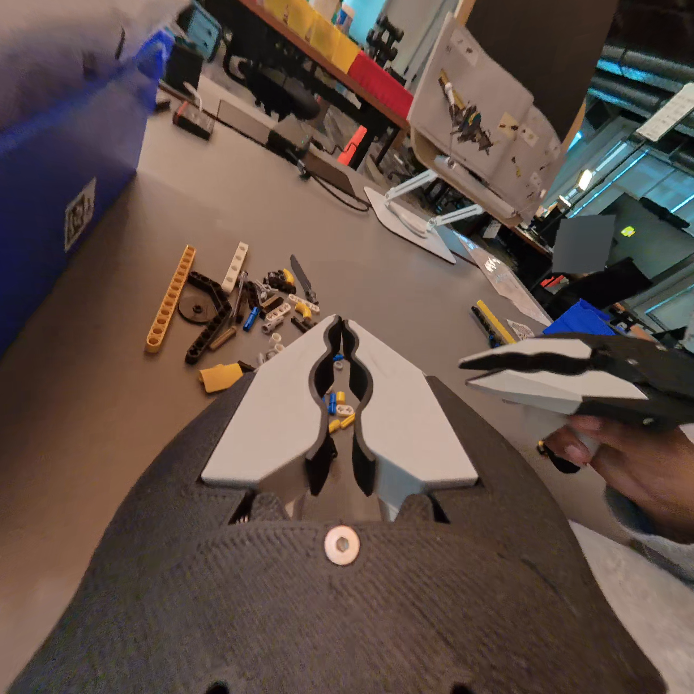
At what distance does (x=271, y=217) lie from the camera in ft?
1.118

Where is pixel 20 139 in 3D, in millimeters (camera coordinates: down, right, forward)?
(-63, -100, 89)

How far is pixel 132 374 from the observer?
159mm

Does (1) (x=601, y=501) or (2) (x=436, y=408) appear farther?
(1) (x=601, y=501)

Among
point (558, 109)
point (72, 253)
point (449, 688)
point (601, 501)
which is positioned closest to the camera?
point (449, 688)

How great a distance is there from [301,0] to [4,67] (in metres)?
1.711

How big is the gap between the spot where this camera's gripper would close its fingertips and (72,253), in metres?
0.172

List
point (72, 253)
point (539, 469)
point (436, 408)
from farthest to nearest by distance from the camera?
point (539, 469), point (72, 253), point (436, 408)

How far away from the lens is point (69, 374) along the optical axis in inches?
5.65

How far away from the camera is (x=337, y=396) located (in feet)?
0.728

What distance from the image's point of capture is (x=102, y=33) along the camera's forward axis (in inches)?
4.96

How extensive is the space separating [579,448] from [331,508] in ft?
0.647

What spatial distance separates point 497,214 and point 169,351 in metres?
0.600

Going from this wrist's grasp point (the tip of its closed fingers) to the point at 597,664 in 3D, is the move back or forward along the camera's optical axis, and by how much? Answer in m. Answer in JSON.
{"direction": "back", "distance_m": 0.114}

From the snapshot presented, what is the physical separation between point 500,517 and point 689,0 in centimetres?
631.5

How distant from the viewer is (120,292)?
0.183 m

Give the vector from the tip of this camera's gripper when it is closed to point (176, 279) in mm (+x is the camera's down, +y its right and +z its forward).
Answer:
(-33, -120, 52)

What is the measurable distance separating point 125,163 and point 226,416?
0.801 ft

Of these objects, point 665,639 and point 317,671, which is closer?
point 317,671

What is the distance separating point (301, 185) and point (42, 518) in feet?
1.515

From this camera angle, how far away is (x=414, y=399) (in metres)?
0.086

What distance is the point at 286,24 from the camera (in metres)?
1.235

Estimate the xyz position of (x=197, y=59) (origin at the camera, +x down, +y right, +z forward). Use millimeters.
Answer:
(-399, -208, 404)

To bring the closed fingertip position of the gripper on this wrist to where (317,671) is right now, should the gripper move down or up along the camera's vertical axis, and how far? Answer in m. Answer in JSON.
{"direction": "down", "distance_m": 0.057}

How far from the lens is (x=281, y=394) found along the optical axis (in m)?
0.087

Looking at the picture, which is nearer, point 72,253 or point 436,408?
point 436,408

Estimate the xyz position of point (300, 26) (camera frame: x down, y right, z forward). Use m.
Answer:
(-1.374, -0.198, 1.250)
